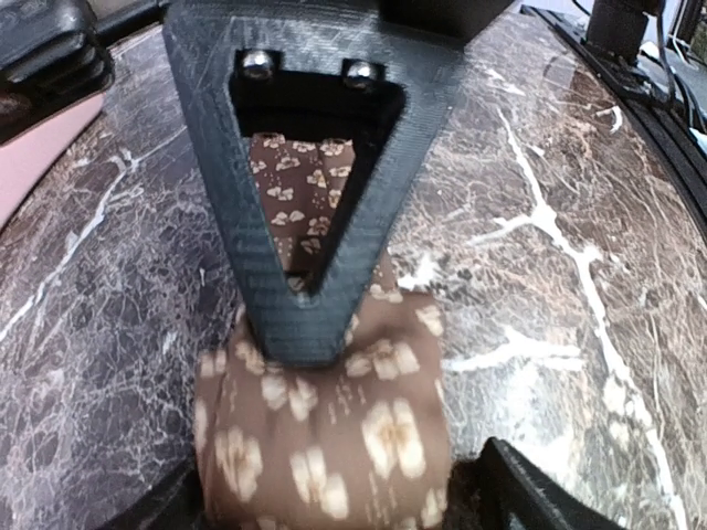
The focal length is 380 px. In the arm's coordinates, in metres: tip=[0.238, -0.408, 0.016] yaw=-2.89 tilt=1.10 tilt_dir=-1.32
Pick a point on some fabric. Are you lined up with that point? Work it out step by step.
Fabric: at (339, 446)
Spot straight below the gripper: (353, 467)
Offset right in the picture ≈ -0.003 m
Offset up in the picture ≈ -0.001 m
Picture right, in the arm's axes = (cos(yaw), sin(yaw)) = (cos(-2.89), sin(-2.89)) = (-0.969, -0.249)
Picture up, in the arm's axes = (-sin(yaw), cos(yaw)) = (0.249, -0.969)
Move = offset right × picture right + offset up × picture up = -0.003 × (-0.969, -0.249) + (-0.001) × (0.249, -0.969) = (0.003, 0.002) m
Goal = tip + move = (0.238, -0.408) + (0.003, 0.002) = (0.241, -0.406) m
Distance to move = √(0.003² + 0.002²) = 0.004 m
Lined up (within 0.02 m)? 0.004 < 0.02, so yes
